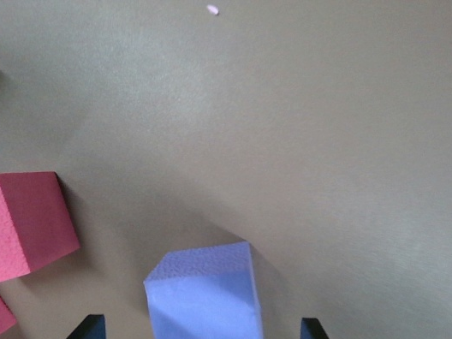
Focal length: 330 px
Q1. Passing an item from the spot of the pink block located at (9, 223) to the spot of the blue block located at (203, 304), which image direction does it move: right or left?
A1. right

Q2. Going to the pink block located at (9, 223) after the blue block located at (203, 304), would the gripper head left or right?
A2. left

